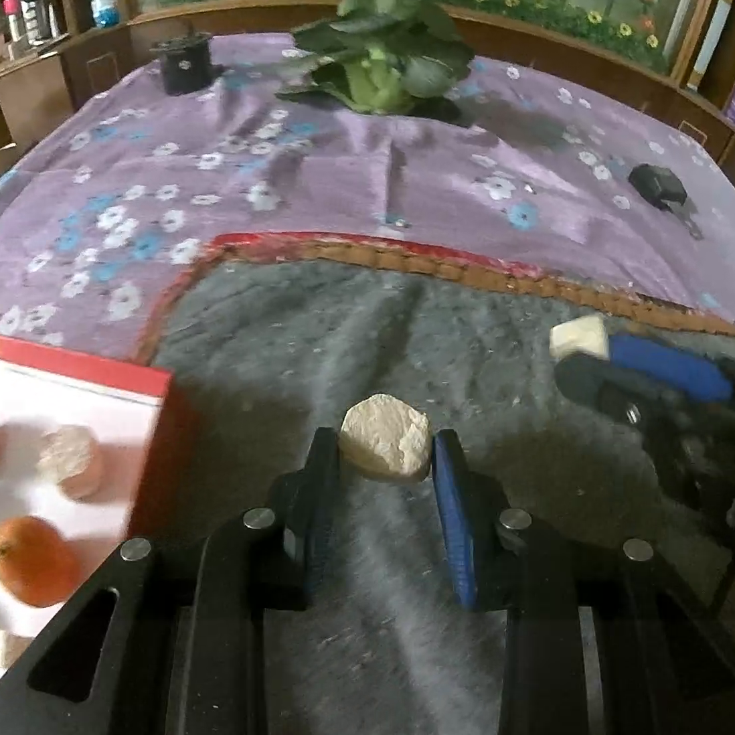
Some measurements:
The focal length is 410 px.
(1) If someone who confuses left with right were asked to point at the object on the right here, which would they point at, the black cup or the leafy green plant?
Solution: the black cup
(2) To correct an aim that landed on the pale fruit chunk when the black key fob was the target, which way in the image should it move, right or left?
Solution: right
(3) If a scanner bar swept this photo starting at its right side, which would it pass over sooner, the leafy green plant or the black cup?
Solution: the leafy green plant
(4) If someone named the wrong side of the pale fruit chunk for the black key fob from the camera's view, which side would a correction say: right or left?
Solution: right
